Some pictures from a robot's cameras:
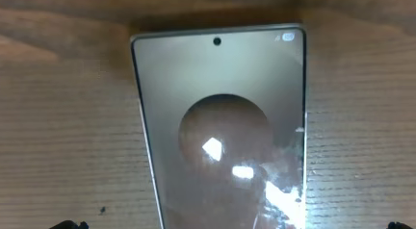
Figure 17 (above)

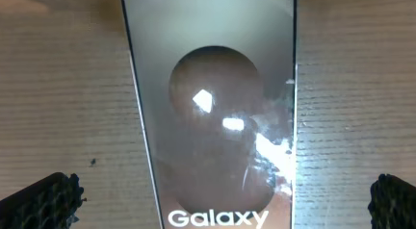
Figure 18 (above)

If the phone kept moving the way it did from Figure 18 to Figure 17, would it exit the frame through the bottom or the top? the bottom
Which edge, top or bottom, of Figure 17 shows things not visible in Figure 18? top
